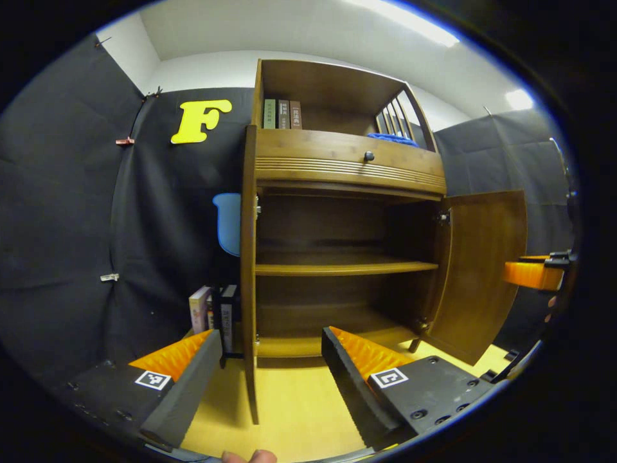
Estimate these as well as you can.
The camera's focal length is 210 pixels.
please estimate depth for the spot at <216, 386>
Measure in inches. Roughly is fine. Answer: About 15 inches from the camera.
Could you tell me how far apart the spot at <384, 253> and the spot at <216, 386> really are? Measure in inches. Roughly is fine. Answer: Best guess: 31 inches.
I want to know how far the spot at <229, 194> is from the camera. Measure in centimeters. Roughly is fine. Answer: Depth: 80 centimeters.
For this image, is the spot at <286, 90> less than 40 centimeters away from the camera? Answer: No
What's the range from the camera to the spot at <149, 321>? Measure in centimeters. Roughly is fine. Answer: Roughly 72 centimeters.
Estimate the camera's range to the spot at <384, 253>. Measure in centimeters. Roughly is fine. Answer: It's roughly 80 centimeters from the lens.
